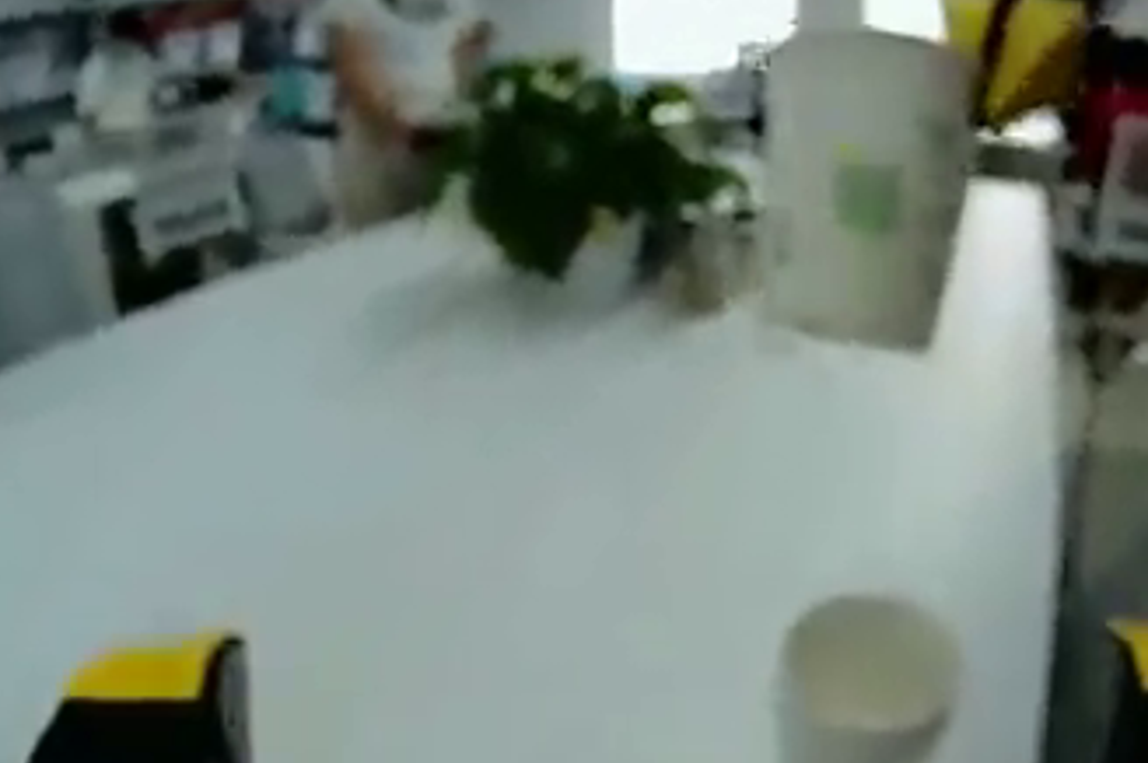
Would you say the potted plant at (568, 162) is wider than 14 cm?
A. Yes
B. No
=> A
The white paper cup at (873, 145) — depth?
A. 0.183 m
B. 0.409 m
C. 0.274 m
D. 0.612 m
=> A
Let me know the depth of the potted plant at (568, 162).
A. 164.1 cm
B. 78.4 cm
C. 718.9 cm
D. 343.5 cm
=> B
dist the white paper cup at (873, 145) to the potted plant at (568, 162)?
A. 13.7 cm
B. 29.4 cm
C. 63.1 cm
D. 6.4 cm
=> C
